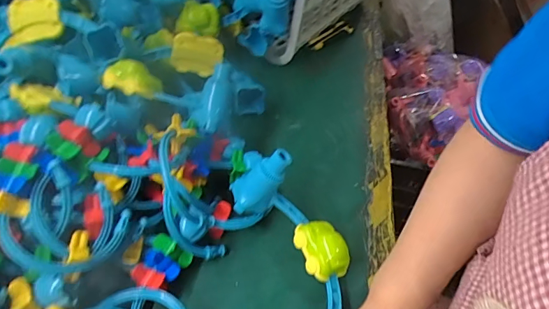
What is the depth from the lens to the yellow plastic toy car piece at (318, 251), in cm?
55.1
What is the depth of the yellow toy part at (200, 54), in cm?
64.8
